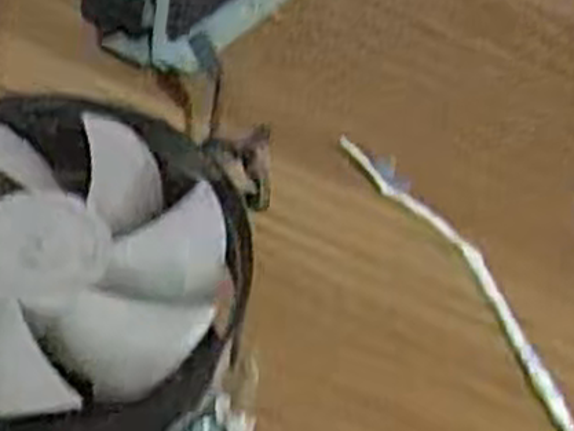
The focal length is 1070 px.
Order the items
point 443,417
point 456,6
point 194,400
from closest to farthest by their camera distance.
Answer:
point 194,400 → point 443,417 → point 456,6

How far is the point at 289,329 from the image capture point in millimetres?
316

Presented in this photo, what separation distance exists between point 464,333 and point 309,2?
0.149 m

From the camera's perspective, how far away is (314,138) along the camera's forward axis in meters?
0.362

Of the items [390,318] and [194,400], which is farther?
[390,318]

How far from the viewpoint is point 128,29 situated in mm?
361

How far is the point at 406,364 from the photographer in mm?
311

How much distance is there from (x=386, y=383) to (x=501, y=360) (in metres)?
0.036

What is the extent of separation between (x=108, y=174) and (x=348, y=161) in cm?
12.3

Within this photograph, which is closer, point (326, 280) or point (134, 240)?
point (134, 240)

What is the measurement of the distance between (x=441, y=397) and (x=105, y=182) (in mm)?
120

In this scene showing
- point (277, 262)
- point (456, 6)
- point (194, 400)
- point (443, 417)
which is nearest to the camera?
point (194, 400)

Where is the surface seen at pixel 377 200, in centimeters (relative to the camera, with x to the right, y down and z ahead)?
(2.9, -0.5, 34.7)

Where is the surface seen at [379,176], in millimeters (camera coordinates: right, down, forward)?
(29, -12, 347)

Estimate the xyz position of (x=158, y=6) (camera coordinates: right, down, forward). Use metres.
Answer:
(-0.041, -0.067, 0.340)

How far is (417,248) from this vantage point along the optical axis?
1.106 feet

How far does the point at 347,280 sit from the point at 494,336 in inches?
1.83

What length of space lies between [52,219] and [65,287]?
1.9 cm

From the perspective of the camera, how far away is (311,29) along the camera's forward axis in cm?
39.6

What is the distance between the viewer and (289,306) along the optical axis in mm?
322

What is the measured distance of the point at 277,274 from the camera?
12.95 inches

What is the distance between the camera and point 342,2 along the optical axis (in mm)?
409

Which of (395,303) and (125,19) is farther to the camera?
(125,19)
